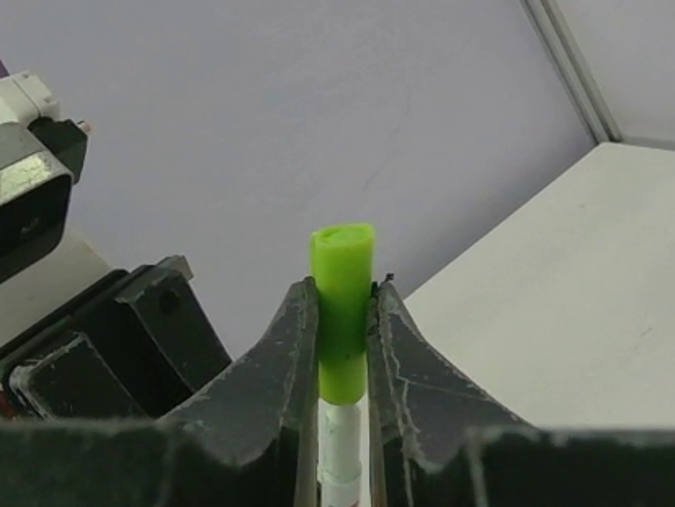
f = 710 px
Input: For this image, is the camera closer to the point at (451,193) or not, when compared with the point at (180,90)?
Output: no
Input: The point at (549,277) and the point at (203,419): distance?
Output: 723 mm
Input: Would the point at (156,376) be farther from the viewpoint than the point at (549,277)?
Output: no
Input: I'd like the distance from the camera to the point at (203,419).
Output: 80 mm
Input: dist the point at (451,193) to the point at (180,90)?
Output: 372 mm
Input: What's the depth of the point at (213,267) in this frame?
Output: 861 mm
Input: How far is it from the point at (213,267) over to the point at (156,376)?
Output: 640 mm
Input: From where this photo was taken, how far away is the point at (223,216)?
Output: 850 mm
